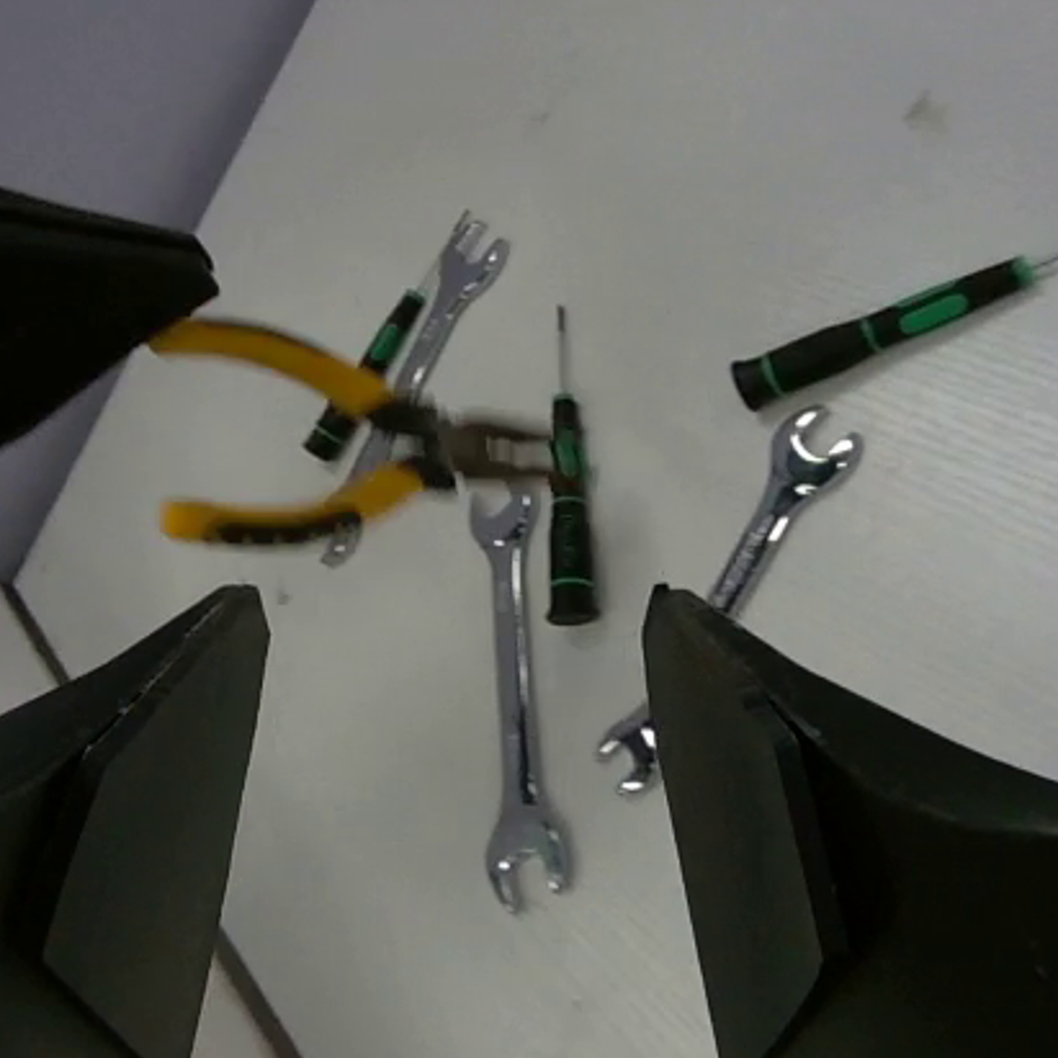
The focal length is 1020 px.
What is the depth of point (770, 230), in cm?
38.9
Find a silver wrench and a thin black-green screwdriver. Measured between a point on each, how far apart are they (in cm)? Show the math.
Silver wrench: at (523, 832), depth: about 37.2 cm
Thin black-green screwdriver: at (827, 353), depth: about 34.3 cm
Gap across the image: about 20.0 cm
Depth gap = 37.2 - 34.3 = 2.9 cm
Total distance = sqrt(gap across the image^2 + depth gap^2) = sqrt(20.0^2 + 2.9^2) = 20.2 cm
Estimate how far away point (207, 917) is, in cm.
12.0
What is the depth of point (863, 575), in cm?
32.2
